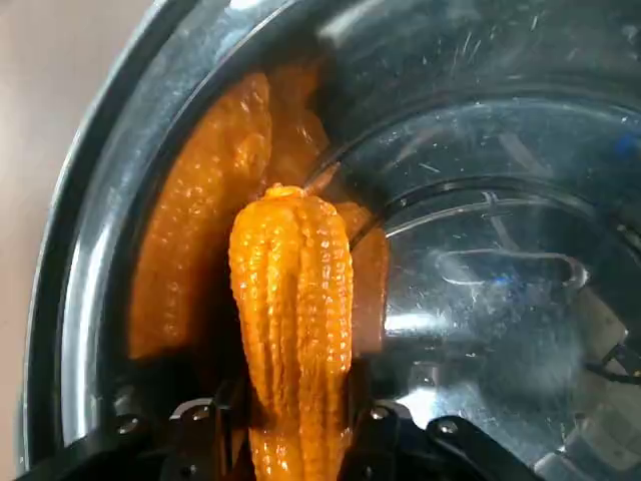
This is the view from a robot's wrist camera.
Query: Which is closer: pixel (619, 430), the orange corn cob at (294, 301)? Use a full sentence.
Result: Looking at pixel (619, 430) and the orange corn cob at (294, 301), what sits nearer the lens is the orange corn cob at (294, 301).
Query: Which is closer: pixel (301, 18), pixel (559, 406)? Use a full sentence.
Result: Looking at pixel (301, 18) and pixel (559, 406), what sits nearer the lens is pixel (301, 18).
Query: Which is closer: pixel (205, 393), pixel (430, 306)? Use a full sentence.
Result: Looking at pixel (205, 393) and pixel (430, 306), what sits nearer the lens is pixel (205, 393).
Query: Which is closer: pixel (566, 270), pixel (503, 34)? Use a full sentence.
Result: Looking at pixel (566, 270) and pixel (503, 34), what sits nearer the lens is pixel (503, 34).
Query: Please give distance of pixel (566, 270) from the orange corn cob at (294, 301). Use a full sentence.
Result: The distance of pixel (566, 270) from the orange corn cob at (294, 301) is about 0.116 m.
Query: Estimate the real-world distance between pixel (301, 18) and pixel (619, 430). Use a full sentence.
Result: Measured point to point, pixel (301, 18) and pixel (619, 430) are 0.190 m apart.
